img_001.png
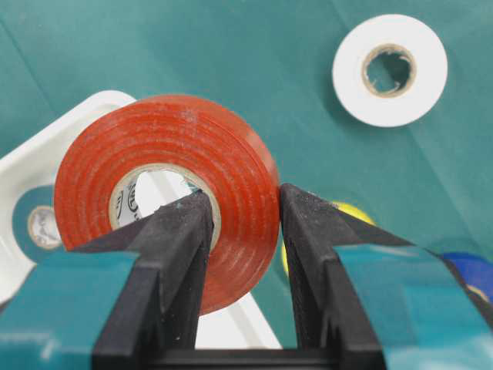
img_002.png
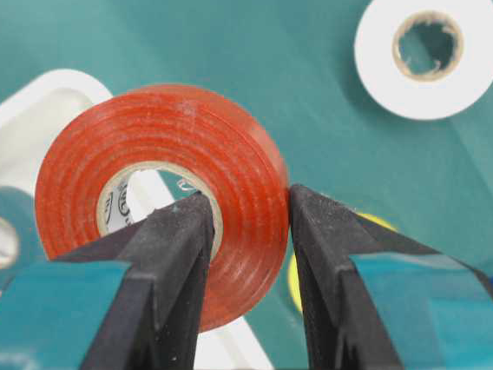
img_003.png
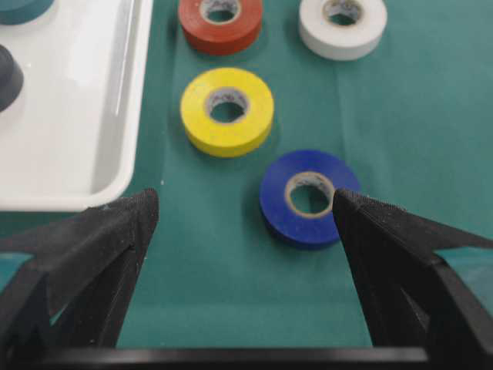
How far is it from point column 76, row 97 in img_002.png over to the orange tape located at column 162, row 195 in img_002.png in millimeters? about 81 mm
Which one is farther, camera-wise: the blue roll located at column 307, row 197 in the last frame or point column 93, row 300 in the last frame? the blue roll located at column 307, row 197 in the last frame
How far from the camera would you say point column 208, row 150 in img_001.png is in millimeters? about 145 mm
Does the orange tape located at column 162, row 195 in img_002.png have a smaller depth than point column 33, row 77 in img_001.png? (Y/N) Y
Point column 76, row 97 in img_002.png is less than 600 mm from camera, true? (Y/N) Y
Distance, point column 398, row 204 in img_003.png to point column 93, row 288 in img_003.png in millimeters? about 288 mm
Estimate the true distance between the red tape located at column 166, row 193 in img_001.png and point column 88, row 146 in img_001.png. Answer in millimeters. about 262 mm
